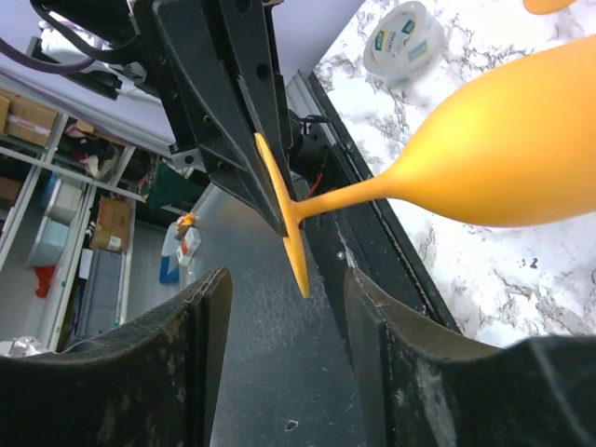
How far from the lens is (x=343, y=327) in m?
0.48

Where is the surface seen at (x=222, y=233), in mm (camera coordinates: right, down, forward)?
(-187, 17, 867)

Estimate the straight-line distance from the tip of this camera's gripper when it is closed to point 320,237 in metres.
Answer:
0.43

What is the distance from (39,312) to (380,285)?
2.45m

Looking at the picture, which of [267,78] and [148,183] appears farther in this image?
[148,183]

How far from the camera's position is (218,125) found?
0.596 ft

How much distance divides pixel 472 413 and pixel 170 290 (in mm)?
2936

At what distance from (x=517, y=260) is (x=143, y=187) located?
2.60 metres

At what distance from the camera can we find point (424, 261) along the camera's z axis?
42.0 centimetres

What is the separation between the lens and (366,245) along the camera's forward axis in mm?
498

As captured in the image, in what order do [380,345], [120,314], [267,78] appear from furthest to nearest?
[120,314] → [267,78] → [380,345]

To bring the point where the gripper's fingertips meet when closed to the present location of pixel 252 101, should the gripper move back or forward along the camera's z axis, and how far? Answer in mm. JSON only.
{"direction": "forward", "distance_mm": 33}

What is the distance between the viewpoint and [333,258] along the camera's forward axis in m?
0.54

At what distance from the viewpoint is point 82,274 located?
6.848ft

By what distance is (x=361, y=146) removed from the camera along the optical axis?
568 mm

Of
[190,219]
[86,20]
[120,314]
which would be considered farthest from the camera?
[120,314]

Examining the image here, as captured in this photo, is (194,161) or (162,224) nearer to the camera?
(194,161)

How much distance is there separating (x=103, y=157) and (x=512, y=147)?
2682mm

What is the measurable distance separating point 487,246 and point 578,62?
25.4 centimetres

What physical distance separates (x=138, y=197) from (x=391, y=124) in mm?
2365

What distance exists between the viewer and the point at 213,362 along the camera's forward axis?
11.8cm

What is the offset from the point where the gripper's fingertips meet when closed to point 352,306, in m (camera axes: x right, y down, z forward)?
(0.024, 0.008, -0.023)

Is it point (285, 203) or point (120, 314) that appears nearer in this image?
point (285, 203)

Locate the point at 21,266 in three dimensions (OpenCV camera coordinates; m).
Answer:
(-1.758, 0.256, 2.271)

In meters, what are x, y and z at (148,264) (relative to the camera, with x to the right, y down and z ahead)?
(-1.152, 0.293, 2.752)

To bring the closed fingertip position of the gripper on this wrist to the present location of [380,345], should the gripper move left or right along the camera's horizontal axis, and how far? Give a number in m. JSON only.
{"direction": "right", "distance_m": 0.023}

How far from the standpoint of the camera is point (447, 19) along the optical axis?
1.652 feet
